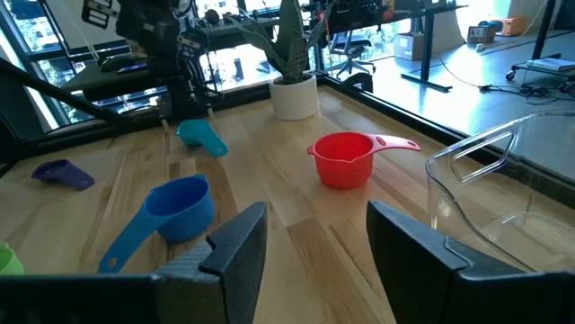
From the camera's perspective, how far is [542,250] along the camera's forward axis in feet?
0.854

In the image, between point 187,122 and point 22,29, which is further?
point 22,29

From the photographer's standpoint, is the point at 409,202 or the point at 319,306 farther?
the point at 409,202

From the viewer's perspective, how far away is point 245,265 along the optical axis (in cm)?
7.2

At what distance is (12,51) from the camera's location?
2.876 m

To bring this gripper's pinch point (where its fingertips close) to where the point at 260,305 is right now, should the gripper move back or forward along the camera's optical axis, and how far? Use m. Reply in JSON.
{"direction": "forward", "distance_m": 0.145}

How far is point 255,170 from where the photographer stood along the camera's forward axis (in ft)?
1.483

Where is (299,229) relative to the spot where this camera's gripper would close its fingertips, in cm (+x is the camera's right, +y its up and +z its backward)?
(-0.2, -5.6, -22.0)

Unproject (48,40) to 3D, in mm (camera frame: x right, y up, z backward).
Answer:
(-2476, 1247, -2928)

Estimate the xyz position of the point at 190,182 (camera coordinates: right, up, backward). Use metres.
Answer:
(-0.127, -0.024, -0.363)

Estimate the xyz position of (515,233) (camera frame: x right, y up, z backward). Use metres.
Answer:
(0.217, -0.069, -0.280)

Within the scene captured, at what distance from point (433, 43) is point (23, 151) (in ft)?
15.043

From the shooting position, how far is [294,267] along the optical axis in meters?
0.284

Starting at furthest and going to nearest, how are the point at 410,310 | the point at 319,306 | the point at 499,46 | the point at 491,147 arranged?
1. the point at 499,46
2. the point at 491,147
3. the point at 319,306
4. the point at 410,310

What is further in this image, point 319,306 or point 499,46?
point 499,46

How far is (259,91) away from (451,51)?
4.460 m

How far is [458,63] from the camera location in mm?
3697

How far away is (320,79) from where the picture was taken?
796mm

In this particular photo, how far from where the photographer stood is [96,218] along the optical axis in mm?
399

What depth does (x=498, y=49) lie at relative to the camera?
3.992m

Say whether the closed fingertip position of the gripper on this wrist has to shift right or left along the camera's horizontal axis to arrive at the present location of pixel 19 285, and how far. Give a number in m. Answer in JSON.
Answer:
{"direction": "left", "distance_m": 0.043}

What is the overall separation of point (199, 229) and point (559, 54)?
446.3 cm

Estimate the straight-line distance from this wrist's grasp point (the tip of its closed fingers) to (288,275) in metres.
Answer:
0.190

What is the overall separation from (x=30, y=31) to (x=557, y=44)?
590.5cm

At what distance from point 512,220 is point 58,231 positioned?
21.48 inches

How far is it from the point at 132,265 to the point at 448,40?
486.4cm

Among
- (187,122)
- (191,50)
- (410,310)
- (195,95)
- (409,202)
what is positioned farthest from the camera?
(195,95)
